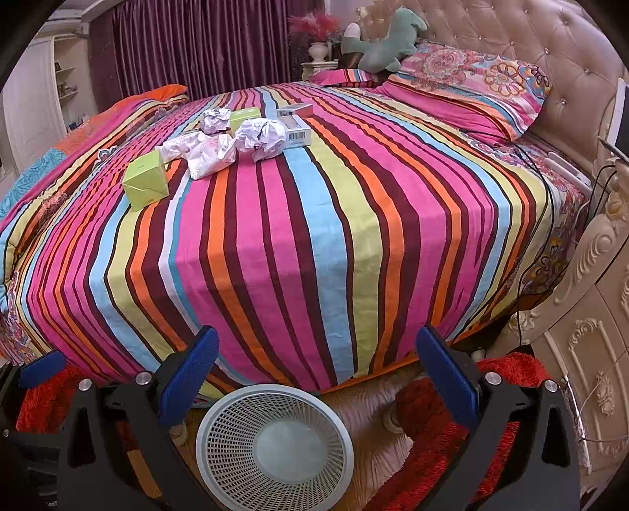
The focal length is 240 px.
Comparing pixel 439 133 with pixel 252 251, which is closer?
pixel 252 251

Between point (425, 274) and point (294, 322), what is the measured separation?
0.531ft

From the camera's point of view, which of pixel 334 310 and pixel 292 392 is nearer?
pixel 334 310

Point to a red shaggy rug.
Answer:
(507, 370)

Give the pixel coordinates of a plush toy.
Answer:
(389, 39)

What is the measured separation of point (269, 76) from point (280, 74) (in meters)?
0.123

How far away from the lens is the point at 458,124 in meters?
0.463

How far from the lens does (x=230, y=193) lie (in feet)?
0.825

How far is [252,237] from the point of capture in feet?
0.705

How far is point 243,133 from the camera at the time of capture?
0.900 feet

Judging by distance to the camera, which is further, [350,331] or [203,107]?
[203,107]

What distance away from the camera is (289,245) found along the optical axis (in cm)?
21.5

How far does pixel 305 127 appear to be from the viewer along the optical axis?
0.327 metres

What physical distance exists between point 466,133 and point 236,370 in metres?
0.664

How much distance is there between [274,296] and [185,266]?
0.305 feet

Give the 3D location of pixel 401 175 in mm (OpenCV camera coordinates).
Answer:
(101, -101, 270)

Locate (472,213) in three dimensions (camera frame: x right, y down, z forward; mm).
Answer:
(183, -54, 241)

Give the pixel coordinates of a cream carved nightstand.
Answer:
(598, 315)

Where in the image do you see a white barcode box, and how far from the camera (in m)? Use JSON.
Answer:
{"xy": [297, 132], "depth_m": 0.324}

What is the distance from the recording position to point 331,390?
0.442 m

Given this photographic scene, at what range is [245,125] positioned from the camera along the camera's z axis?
275 millimetres
